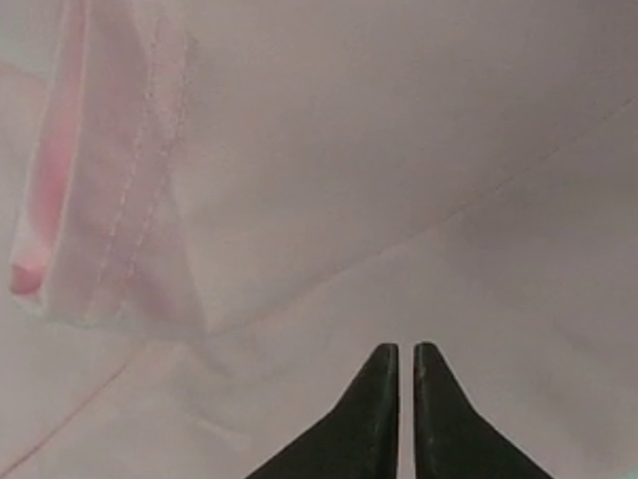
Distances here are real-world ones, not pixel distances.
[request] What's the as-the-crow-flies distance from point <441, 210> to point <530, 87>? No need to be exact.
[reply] Going straight from point <441, 210> to point <530, 87> covers 3 centimeters.
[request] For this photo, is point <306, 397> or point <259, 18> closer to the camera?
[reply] Of point <306, 397> and point <259, 18>, the one in front from the camera's view is point <259, 18>.
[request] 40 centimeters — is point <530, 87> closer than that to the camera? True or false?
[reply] True
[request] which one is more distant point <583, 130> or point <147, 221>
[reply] Of point <583, 130> and point <147, 221>, the more distant from the viewpoint is point <147, 221>.
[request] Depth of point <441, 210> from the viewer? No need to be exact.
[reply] The scene depth at point <441, 210> is 18 centimeters.
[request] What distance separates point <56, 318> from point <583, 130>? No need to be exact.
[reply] A straight line from point <56, 318> to point <583, 130> would be 14 centimeters long.
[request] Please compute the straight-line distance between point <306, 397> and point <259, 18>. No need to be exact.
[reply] The distance separating point <306, 397> and point <259, 18> is roughly 10 centimeters.
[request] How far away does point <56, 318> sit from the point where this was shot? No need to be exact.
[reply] The z-distance from the camera to point <56, 318> is 22 centimeters.
